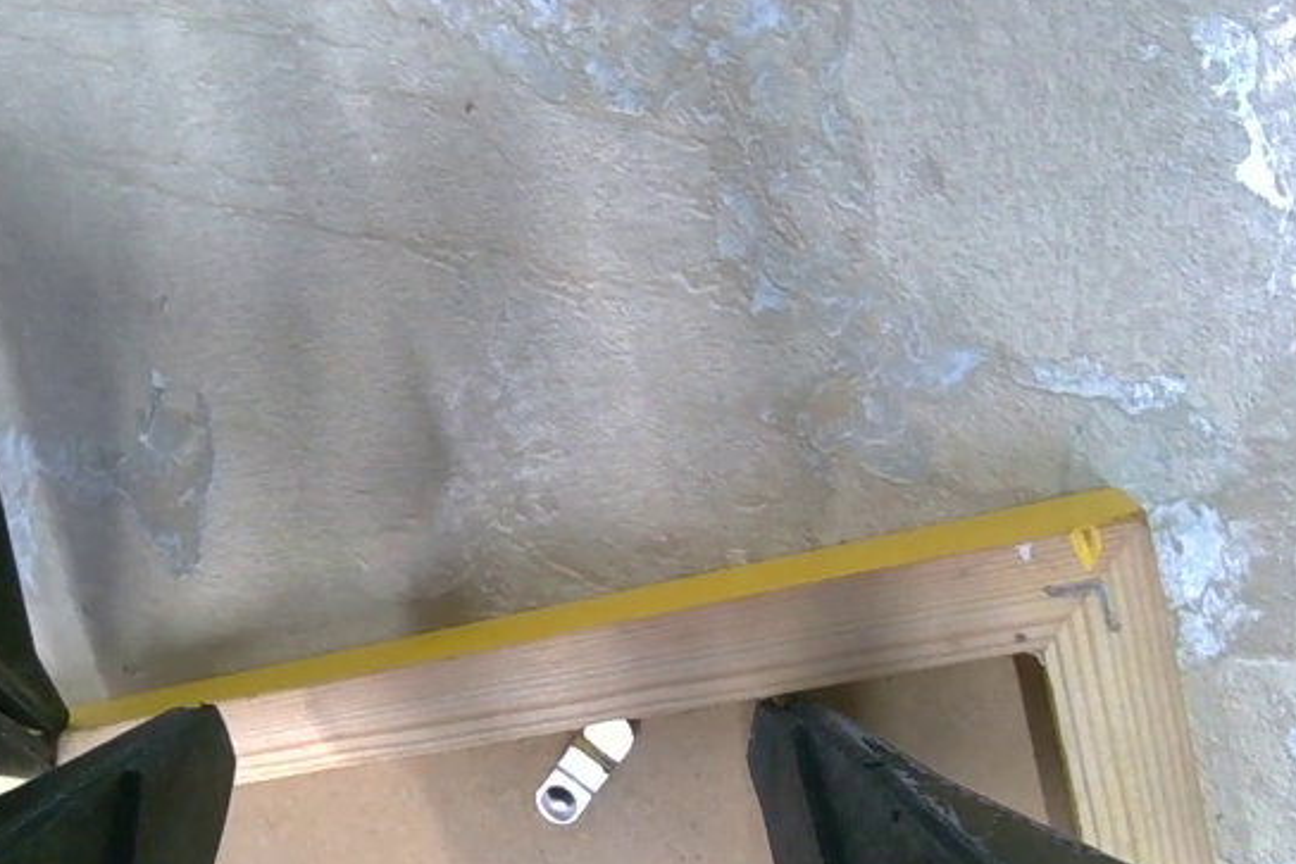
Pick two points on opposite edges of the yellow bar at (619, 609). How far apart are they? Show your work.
True size ≈ 17.6 cm
Opposite edges: (75, 725), (1133, 501)
Size in pixels = √((1133 − 75)² + (725 − 501)²) = 1081 px
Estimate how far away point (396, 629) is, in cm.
17.9
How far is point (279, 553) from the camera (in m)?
0.183
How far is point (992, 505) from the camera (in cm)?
14.6
